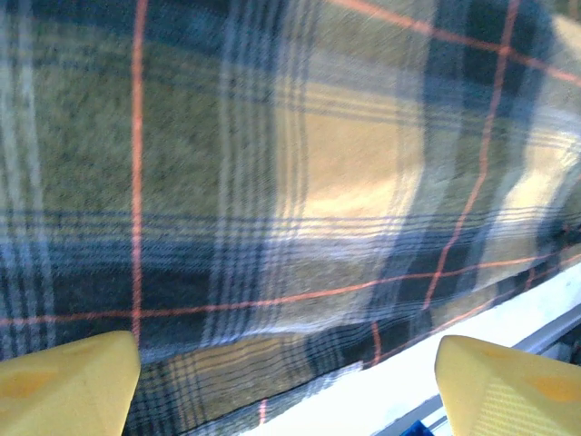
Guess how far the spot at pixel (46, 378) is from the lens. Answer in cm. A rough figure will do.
approximately 7 cm

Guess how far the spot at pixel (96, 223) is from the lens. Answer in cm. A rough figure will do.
approximately 9 cm

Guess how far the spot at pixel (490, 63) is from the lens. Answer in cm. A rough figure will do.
approximately 14 cm

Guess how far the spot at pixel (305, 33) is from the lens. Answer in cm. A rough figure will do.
approximately 11 cm

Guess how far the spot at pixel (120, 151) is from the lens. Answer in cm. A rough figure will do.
approximately 9 cm

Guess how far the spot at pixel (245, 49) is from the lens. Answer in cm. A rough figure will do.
approximately 10 cm

